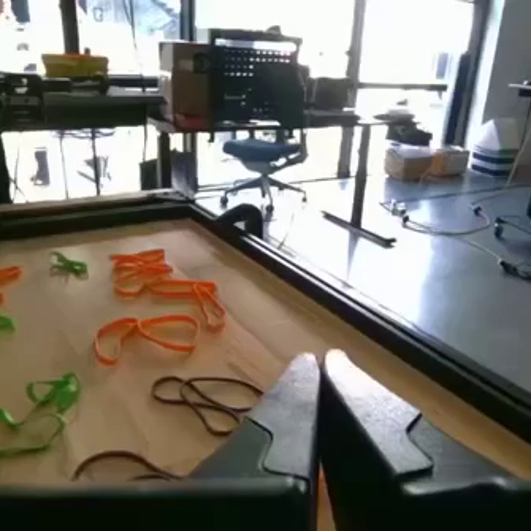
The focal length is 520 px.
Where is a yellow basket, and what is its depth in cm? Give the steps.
Location: (76, 65)
Endpoints: (45, 65), (106, 65)
Size in pixels = 106 − 45 = 61 px
True size ≈ 14.3 cm
Depth = focal length × true size / size in pixels = 520 × 14.3 / 61 = 121.9 cm
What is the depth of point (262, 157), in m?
3.37
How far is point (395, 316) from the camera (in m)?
0.49
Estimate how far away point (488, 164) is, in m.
5.03
